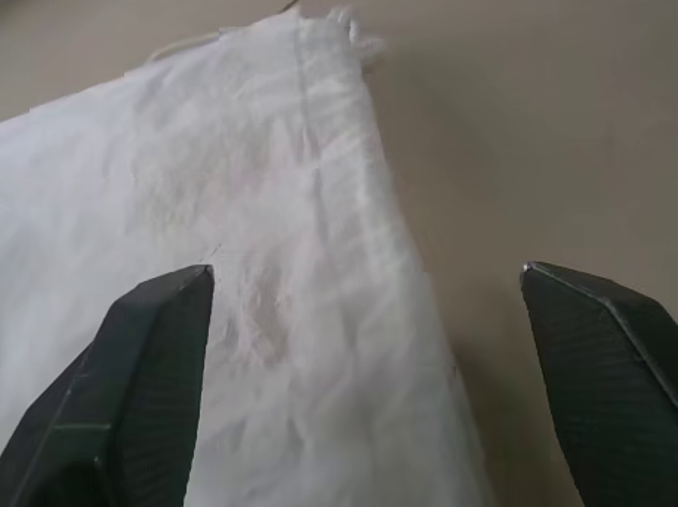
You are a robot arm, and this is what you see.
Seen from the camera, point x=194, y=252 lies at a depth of 14.2 centimeters.
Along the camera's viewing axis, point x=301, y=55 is 17.8 centimeters out.
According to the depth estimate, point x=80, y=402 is 6.3 centimeters from the camera.
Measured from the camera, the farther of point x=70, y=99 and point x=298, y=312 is point x=70, y=99.
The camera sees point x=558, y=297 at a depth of 9.0 centimeters.
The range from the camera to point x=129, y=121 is 17.9 centimeters.
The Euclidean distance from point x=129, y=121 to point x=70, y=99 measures 3.3 centimeters.
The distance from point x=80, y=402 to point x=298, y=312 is 6.2 centimeters.
